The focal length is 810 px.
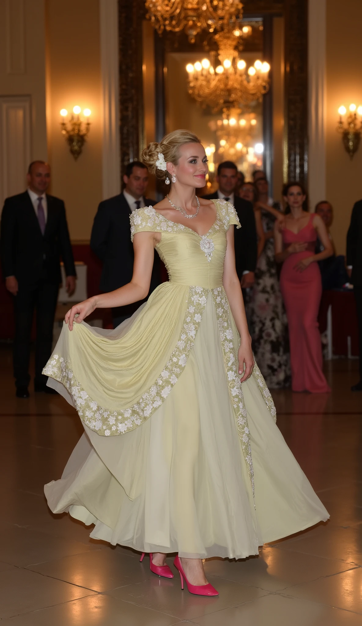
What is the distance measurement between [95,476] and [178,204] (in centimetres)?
110

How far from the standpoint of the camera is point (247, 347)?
3096mm

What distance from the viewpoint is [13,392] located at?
275 inches

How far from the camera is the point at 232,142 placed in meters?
11.3

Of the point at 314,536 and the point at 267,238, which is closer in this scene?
the point at 314,536

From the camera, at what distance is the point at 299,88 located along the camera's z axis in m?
10.5

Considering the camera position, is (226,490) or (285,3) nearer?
(226,490)

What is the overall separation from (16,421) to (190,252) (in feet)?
10.4

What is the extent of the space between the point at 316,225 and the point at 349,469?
10.6 ft

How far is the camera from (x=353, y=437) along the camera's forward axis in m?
5.18

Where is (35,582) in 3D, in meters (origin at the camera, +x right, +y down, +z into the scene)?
(-0.52, 0.96, 2.88)

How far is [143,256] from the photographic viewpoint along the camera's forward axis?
9.82ft

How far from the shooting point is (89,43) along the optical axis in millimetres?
10695

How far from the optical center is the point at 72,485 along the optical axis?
3113 mm

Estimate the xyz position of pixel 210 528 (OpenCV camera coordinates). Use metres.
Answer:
(0.10, 0.75, 2.80)

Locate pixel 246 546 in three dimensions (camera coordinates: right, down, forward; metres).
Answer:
(0.23, 0.80, 2.78)

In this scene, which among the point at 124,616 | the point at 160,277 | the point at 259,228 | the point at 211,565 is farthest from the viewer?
the point at 259,228

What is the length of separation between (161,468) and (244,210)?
13.1 ft

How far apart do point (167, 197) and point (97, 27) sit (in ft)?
27.2

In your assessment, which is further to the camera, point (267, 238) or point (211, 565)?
point (267, 238)

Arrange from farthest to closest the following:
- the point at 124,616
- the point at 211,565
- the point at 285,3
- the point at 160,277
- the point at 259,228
the point at 285,3 → the point at 259,228 → the point at 160,277 → the point at 211,565 → the point at 124,616

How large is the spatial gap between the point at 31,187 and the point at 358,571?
4.81 metres

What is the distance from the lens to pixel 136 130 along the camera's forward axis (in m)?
10.7
